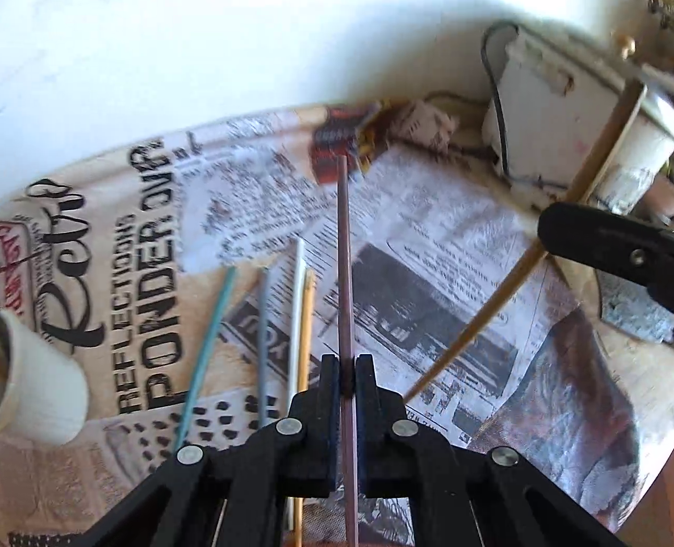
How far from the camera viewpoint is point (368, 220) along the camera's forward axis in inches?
12.21

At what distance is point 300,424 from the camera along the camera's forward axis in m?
0.079

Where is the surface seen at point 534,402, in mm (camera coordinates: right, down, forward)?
(169, 110, 222)

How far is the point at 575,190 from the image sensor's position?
8.3 cm

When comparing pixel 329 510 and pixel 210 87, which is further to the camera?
pixel 210 87

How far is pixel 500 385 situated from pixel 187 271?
28.8cm

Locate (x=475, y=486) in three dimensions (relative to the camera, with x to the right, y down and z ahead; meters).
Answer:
(0.033, 0.051, 0.059)

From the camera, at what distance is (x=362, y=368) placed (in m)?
0.108

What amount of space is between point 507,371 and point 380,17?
381 millimetres

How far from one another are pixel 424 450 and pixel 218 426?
0.184 metres

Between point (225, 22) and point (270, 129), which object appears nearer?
point (225, 22)

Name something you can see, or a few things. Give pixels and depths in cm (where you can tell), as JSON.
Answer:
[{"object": "white cup", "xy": [30, 392]}, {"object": "newspaper-covered table", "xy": [453, 220], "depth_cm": 32.2}, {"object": "pink chopstick", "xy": [345, 262]}]

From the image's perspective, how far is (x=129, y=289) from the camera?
0.251 meters

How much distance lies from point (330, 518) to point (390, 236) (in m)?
0.245

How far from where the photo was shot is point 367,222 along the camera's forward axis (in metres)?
0.308

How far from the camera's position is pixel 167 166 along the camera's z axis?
1.062ft

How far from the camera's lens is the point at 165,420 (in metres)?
0.198

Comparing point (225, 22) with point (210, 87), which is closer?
point (225, 22)
